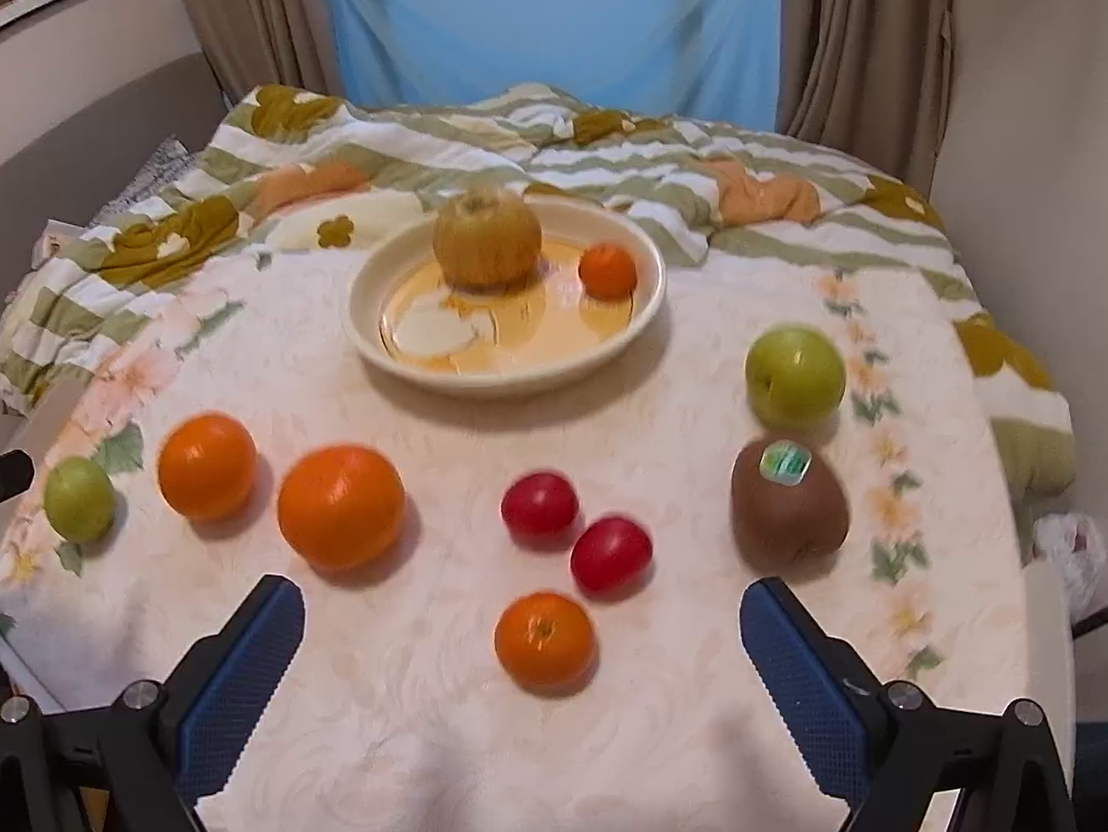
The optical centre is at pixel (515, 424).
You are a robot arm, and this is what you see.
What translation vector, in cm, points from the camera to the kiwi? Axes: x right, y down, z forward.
(10.7, 2.8, 18.6)
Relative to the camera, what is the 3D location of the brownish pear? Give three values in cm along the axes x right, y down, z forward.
(-2.0, -11.9, 30.8)
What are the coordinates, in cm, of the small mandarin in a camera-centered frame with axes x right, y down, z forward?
(5.4, -10.0, 30.8)
